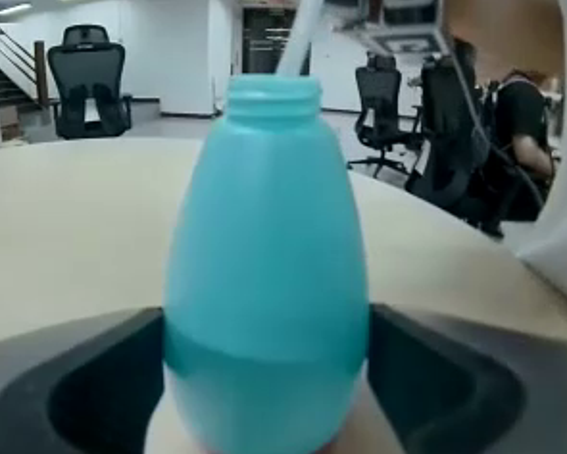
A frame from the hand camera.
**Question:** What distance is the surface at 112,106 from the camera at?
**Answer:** The surface at 112,106 sits about 163.8cm away.

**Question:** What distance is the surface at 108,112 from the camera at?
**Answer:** The surface at 108,112 sits about 163.2cm away.

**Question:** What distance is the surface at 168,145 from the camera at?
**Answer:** The surface at 168,145 sits about 50.6cm away.

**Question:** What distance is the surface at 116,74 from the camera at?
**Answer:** The surface at 116,74 sits about 154.0cm away.

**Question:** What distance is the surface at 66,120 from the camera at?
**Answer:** The surface at 66,120 sits about 155.9cm away.

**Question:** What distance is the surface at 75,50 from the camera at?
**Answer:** The surface at 75,50 sits about 131.0cm away.

